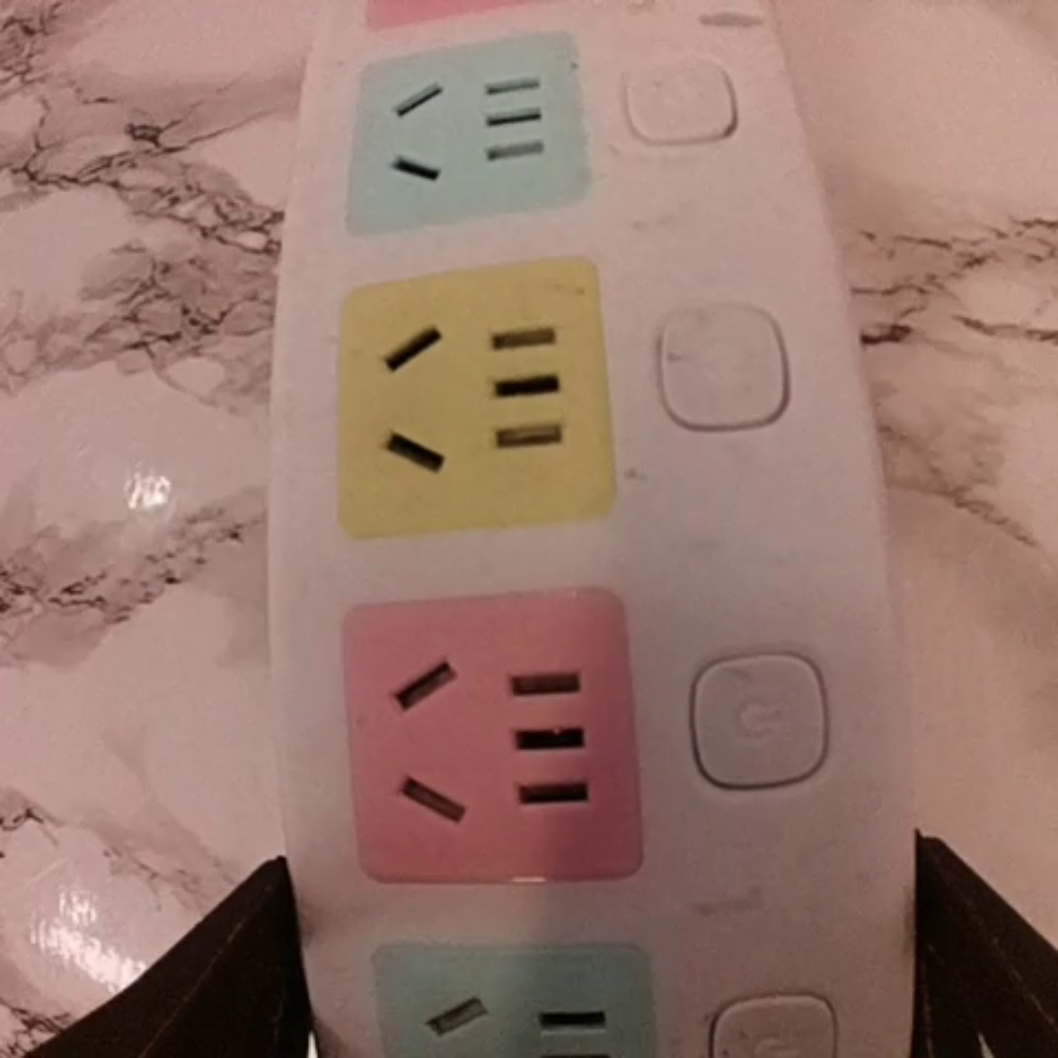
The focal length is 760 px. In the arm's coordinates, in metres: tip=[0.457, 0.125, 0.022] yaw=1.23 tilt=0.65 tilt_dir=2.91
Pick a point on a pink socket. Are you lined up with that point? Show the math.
Pink socket: pixel (492, 735)
Spot straight below the gripper: (590, 909)
Error right in the picture ≈ -0.009 m
Error up in the picture ≈ 0.026 m
Picture right, in the arm's axes = (cos(yaw), sin(yaw)) = (cos(1.23), sin(1.23)) = (0.334, 0.942)
Picture up, in the arm's axes = (-sin(yaw), cos(yaw)) = (-0.942, 0.334)
Move = error right · picture right + error up · picture up = -0.009 · (0.334, 0.942) + 0.026 · (-0.942, 0.334) = (-0.027, 0.000) m
New position = tip + move = (0.457, 0.125) + (-0.027, 0.000) = (0.430, 0.125) m
Length of the move = √((-0.027)² + 0.000²) = 0.027 m
Lined up (within 0.02 m)? 0.027 ≥ 0.02, so no
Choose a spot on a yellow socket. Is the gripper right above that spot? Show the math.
Yellow socket: pixel (477, 397)
Spot straight below the gripper: (590, 909)
Error right in the picture ≈ -0.011 m
Error up in the picture ≈ 0.065 m
Picture right, in the arm's axes = (cos(yaw), sin(yaw)) = (cos(1.23), sin(1.23)) = (0.334, 0.942)
Picture up, in the arm's axes = (-sin(yaw), cos(yaw)) = (-0.942, 0.334)
Move = error right · picture right + error up · picture up = -0.011 · (0.334, 0.942) + 0.065 · (-0.942, 0.334) = (-0.065, 0.011) m
New position = tip + move = (0.457, 0.125) + (-0.065, 0.011) = (0.392, 0.136) m
Length of the move = √((-0.065)² + 0.011²) = 0.066 m
Lined up (within 0.02 m)? 0.066 ≥ 0.02, so no
